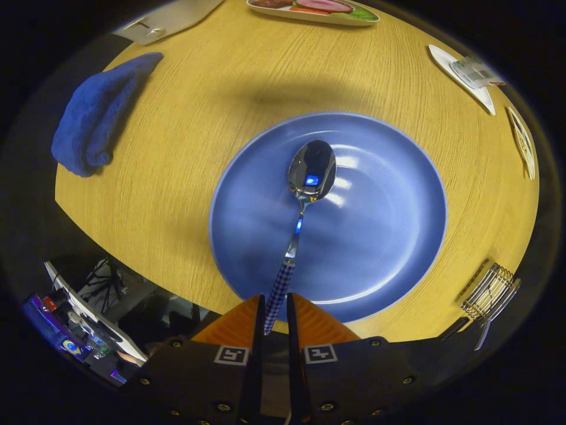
Q: Does the point at (220, 282) lie beyond 9.6cm of the camera?
A: Yep
Q: The point at (350, 246) vs the point at (348, 342): is the first one nearer the camera?
A: Nope
Q: When you look at this photo, can you tell me which of the two, the point at (410, 252) or the point at (123, 288), is positioned farther away from the camera that took it?
A: The point at (123, 288)
Q: Estimate depth: the point at (138, 142). Round it.
A: 15cm
Q: I want to know how far the point at (410, 252) is from the point at (168, 130). Round it.
A: 27cm
